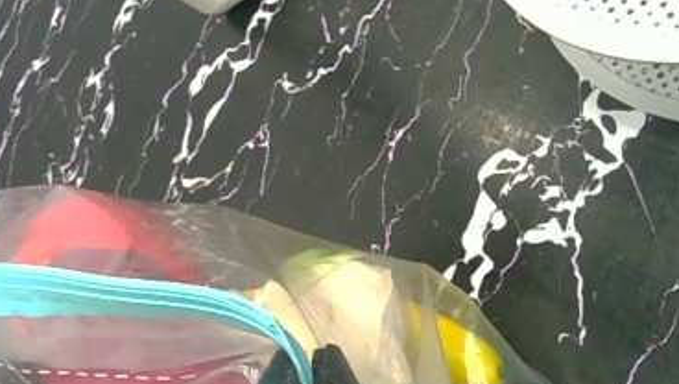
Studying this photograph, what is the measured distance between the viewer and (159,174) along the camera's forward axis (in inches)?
19.53

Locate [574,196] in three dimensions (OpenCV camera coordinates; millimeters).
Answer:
(95, 2, 329)

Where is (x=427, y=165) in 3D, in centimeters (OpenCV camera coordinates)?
(4.0, -1.2, 37.6)

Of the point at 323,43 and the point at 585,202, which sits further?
the point at 323,43

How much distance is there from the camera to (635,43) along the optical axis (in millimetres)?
260

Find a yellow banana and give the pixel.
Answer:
[469,351]

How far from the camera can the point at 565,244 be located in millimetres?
326

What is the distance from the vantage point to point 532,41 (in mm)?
360

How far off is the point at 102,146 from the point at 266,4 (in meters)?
0.156

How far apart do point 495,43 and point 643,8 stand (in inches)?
4.48

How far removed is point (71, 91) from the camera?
579mm

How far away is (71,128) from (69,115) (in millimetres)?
12

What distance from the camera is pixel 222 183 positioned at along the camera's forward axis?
1.511 feet

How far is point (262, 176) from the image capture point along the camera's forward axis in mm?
440

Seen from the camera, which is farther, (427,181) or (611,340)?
(427,181)

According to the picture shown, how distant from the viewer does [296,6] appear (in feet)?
1.502

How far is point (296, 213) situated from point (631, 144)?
0.172 meters

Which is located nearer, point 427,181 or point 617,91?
point 617,91
